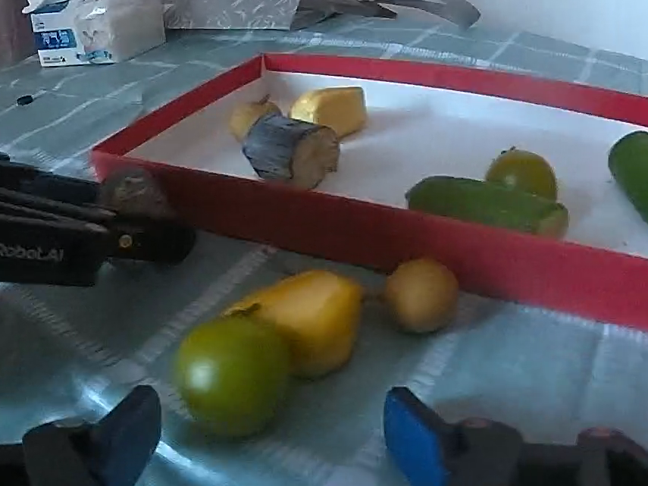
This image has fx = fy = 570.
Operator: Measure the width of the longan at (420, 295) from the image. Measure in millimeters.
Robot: 27 mm wide.
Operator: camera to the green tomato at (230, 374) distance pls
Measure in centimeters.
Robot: Maybe 15.5 cm.
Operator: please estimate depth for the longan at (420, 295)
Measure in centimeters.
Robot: About 18.8 cm from the camera.
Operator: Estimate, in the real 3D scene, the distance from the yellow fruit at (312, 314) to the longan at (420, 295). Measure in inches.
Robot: The distance is about 1.5 in.
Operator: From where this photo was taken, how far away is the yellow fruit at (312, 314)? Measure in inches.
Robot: Depth: 7.0 in.
